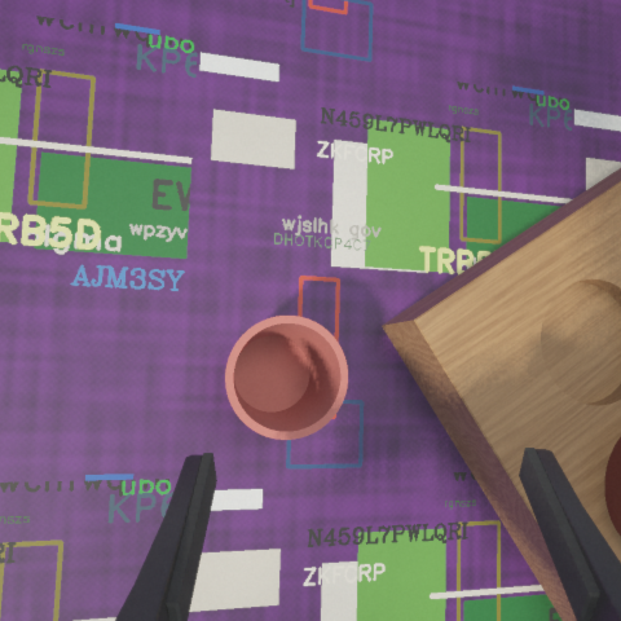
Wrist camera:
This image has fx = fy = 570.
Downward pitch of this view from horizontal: 78°
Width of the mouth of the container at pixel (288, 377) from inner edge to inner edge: 32 mm
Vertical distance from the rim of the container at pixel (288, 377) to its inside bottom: 38 mm
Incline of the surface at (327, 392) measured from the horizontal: 87°
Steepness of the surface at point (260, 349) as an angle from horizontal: 0°
